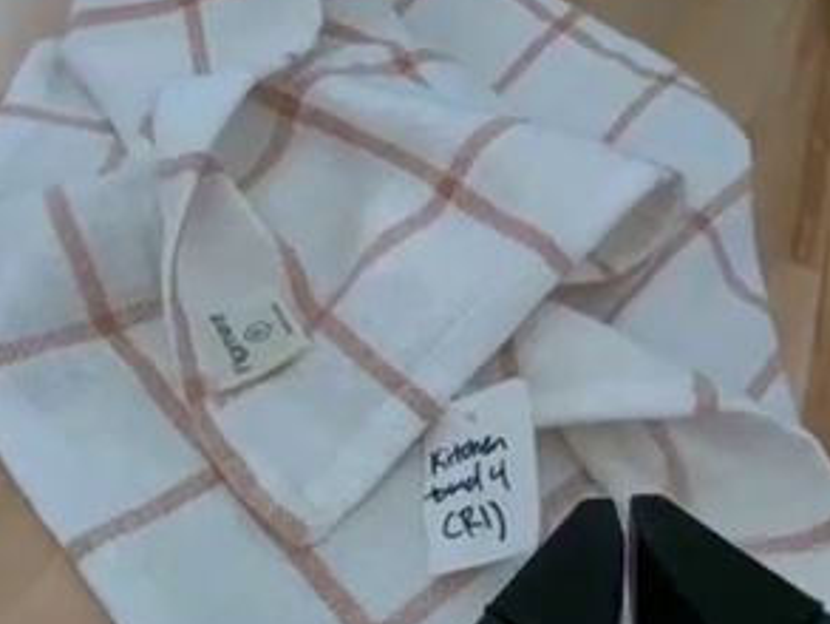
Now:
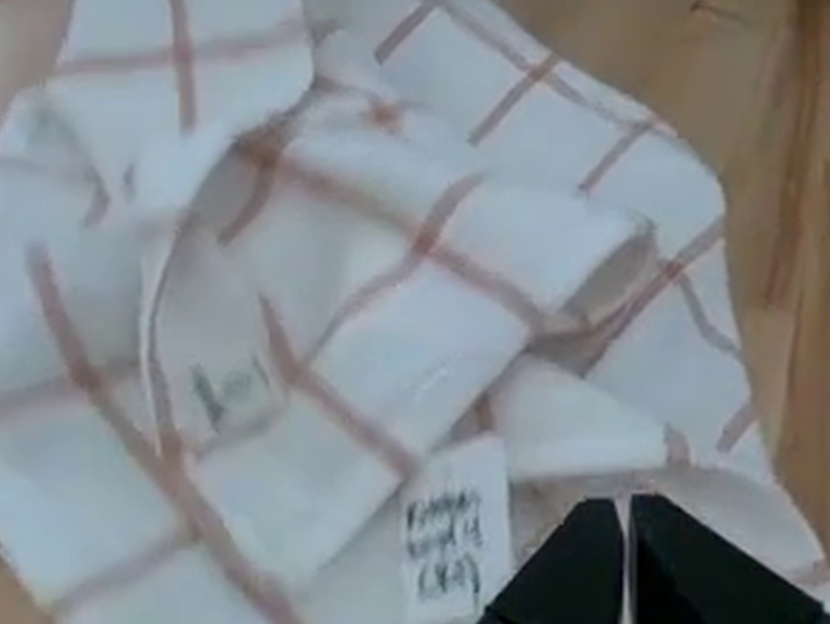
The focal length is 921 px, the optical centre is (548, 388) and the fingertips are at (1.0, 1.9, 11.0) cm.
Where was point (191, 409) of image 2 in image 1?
[213, 352]
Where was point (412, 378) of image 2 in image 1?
[436, 324]
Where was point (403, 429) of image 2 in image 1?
[427, 374]
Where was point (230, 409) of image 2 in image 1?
[253, 353]
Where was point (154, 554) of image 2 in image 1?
[175, 495]
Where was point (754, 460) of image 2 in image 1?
[783, 410]
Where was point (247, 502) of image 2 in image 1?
[271, 446]
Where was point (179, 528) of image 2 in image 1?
[201, 470]
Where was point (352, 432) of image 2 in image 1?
[376, 377]
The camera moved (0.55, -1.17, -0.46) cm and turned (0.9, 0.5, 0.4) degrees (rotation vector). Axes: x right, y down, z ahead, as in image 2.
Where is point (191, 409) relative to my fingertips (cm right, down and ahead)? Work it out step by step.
In image 1: (213, 352)
Lens distortion: small
Without the rotation = (213, 352) rotated by (-0.9, -0.5, -0.4) degrees = (204, 369)
Disparity in y = 369 - 409 = -40 px
Pixels from centre = 369 - 388 = -19 px
Depth = (focal length * move down - pixels from centre * move ahead) / disparity = (921 * (-1.17) - (-19) * (-0.46)) / (-40) = (-1077.57 - 8.74) / (-40) = -1086.31 / (-40) = 27.2 cm
Right of the camera = (x - centre x) * depth / focal length = (191 - 548) * 27.2 / 921 = -10.5 cm
Down from the camera = (y - centre y) * depth / focal length = (409 - 388) * 27.2 / 921 = 0.6 cm
From the fingertips = (right, down, depth) - fingertips = (-10.5, 0.6, 27.2) - (1.0, 1.9, 11.0) = (-11.5, -1.3, 16.2) cm
Between the fingers? no
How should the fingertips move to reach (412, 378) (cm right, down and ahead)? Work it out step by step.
In image 1: (436, 324)
Lens distortion: small
Without the rotation = (436, 324) rotated by (-0.9, -0.5, -0.4) degrees = (428, 339)
Disparity in y = 339 - 378 = -39 px
Pixels from centre = 339 - 388 = -49 px
Depth = (focal length * move down - pixels from centre * move ahead) / disparity = (921 * (-1.17) - (-49) * (-0.46)) / (-39) = (-1077.57 - 22.54) / (-39) = -1100.11 / (-39) = 28.2 cm
Right of the camera = (x - centre x) * depth / focal length = (412 - 548) * 28.2 / 921 = -4.2 cm
Down from the camera = (y - centre y) * depth / focal length = (378 - 388) * 28.2 / 921 = -0.3 cm
From the fingertips = (right, down, depth) - fingertips = (-4.2, -0.3, 28.2) - (1.0, 1.9, 11.0) = (-5.2, -2.2, 17.2) cm
Between the fingers? no
